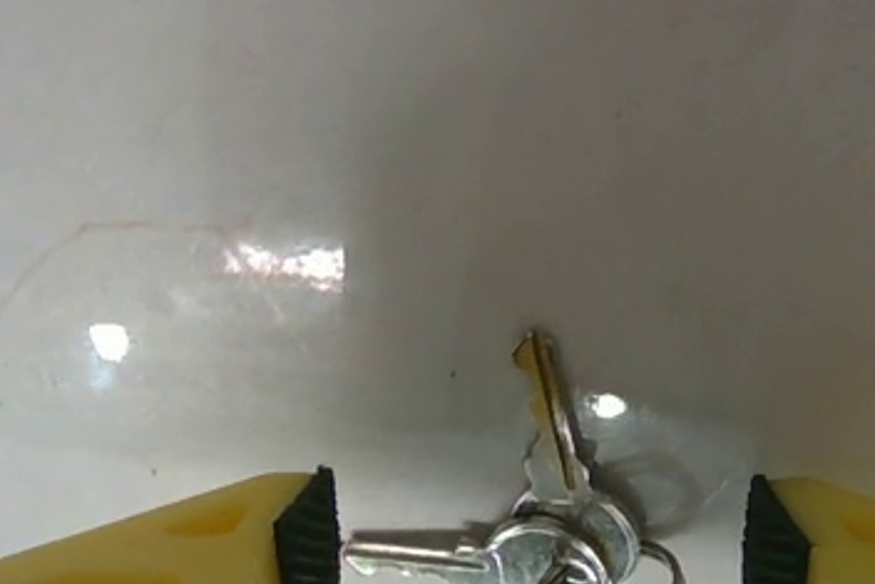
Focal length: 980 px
1. Tell me how far the end effector's fingertips are from the key located at column 548, row 538.
0.4 in
